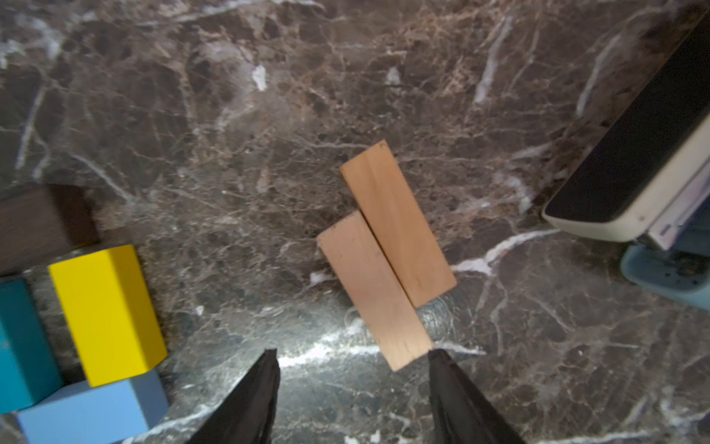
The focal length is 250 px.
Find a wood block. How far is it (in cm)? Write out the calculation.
Pixel: (348, 244)
Endpoints: (336, 223), (415, 358)
Size in pixels = sqrt((415 - 336)^2 + (358 - 223)^2) = 156 px
Actual size ≈ 7.4 cm
Distance from the camera = focal length * actual size / size in pixels = 250 * 7.4 / 156 = 11.9 cm
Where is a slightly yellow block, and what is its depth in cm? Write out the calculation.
Pixel: (100, 282)
Endpoints: (90, 254), (129, 377)
Size in pixels = sqrt((129 - 90)^2 + (377 - 254)^2) = 129 px
Actual size ≈ 5.9 cm
Distance from the camera = focal length * actual size / size in pixels = 250 * 5.9 / 129 = 11.4 cm
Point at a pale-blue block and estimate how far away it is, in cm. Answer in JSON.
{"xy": [107, 413], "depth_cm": 12.5}
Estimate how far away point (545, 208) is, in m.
0.130
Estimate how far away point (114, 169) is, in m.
0.129
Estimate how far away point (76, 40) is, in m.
0.124
